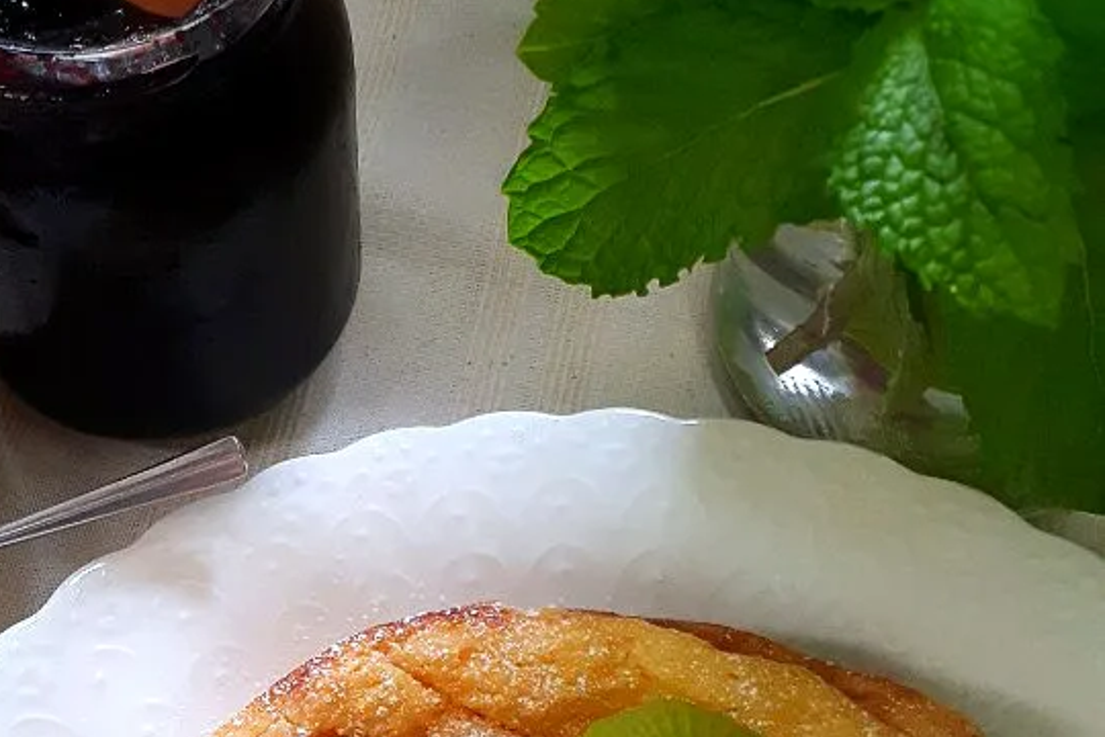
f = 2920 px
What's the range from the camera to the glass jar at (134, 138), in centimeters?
Approximately 41 centimeters.

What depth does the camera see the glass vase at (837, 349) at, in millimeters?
Looks like 450 millimeters.

